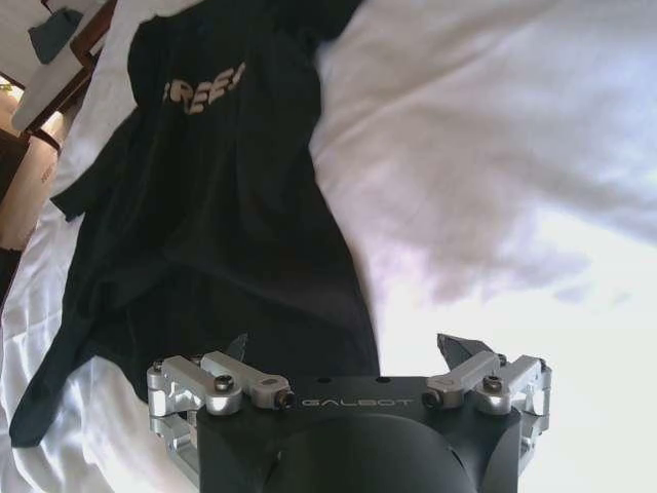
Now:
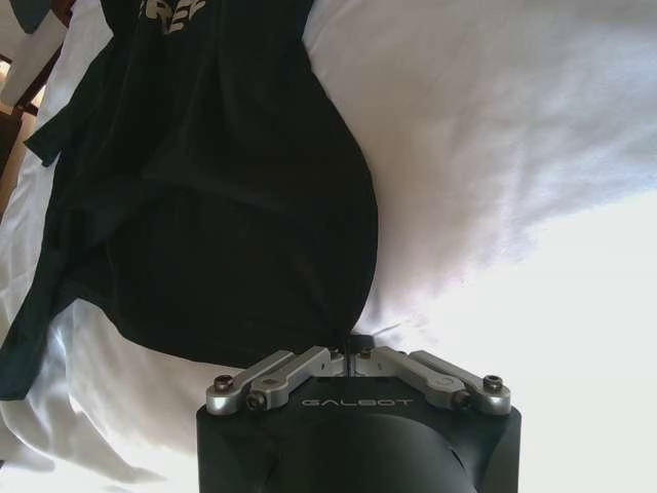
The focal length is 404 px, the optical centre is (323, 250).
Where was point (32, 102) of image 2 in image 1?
[42, 128]
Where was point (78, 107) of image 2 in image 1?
[103, 171]
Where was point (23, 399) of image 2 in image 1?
[37, 445]
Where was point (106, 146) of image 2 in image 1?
[132, 222]
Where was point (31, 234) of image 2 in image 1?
[50, 283]
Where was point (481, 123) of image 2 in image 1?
[450, 255]
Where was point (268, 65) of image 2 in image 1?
[279, 172]
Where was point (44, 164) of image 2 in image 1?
[67, 219]
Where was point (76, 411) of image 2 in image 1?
[88, 462]
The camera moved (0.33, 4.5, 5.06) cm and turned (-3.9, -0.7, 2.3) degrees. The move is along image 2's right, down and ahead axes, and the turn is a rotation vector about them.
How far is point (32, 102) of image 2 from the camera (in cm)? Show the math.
Same point in image 1: (42, 128)
Lens distortion: small
Corrected for the turn = (42, 128) rotated by (3.9, 0.7, -2.3) degrees = (38, 110)
Shift in y = 110 - 102 = 8 px, too small to triangulate
Depth ≈ 333.3 cm
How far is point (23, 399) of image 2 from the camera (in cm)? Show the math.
Same point in image 1: (37, 445)
Lens distortion: small
Corrected for the turn = (37, 445) rotated by (3.9, 0.7, -2.3) degrees = (60, 421)
Shift in x = 60 - 23 = 37 px
Pixels from centre = 60 - 323 = -263 px
Depth = (focal length · move right - pixels from centre · move ahead) / shift = (404 · 0.33 - (-263) · 5.06) / 37 = (133.32 - (-1330.78)) / 37 = 1464.1 / 37 = 39.6 cm
